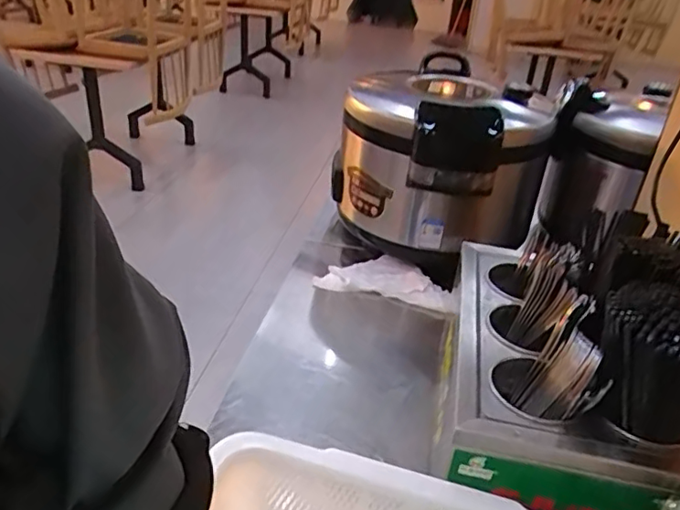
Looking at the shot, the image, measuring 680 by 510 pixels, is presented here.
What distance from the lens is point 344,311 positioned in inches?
47.78

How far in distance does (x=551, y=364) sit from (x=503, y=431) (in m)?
0.14

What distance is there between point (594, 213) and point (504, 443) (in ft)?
1.37

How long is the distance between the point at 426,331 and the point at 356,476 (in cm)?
52.4

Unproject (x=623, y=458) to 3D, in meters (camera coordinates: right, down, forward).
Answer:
(0.270, 0.193, 0.549)

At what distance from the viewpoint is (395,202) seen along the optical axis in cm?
115.4

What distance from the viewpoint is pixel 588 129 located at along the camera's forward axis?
1.18 m

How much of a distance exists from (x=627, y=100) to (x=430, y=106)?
1.544 feet

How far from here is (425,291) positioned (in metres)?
1.13

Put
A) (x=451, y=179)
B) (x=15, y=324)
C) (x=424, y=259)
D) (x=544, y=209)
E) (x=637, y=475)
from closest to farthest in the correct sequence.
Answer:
(x=15, y=324) < (x=637, y=475) < (x=451, y=179) < (x=424, y=259) < (x=544, y=209)

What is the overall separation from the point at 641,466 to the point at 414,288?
2.026 feet

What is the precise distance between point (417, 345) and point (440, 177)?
0.32 meters

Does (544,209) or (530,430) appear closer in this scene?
(530,430)

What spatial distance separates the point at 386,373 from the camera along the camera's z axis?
115.4 cm

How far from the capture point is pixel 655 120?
121.6 cm

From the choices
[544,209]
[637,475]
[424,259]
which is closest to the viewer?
[637,475]

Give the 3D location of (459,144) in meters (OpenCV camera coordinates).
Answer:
(0.224, -0.207, 1.085)

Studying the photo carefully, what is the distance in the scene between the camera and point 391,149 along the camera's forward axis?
43.26 inches

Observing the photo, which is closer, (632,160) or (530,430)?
(530,430)

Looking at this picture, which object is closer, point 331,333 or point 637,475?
point 637,475

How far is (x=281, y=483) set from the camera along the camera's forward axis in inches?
24.06

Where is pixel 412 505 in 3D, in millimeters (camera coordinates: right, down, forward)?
(71, 247, 568)

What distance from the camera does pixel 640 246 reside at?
67.9 centimetres
